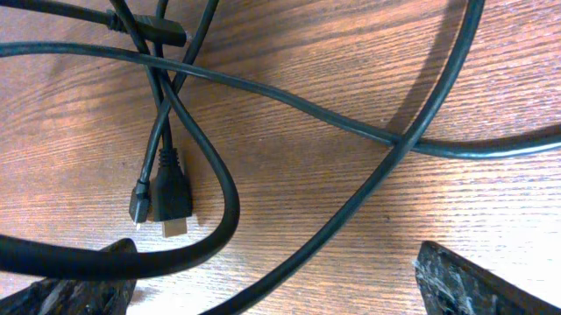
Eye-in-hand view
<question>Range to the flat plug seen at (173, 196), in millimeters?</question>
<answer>Approximately 165 mm</answer>
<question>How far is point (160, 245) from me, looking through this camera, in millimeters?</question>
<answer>Approximately 187 mm</answer>
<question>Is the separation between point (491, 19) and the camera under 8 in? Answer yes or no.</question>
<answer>Yes</answer>
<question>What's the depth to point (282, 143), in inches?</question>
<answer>Approximately 5.9 in</answer>
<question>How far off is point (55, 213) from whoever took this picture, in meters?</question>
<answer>Approximately 0.236 m</answer>
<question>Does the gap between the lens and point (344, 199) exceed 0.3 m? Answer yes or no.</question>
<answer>No</answer>
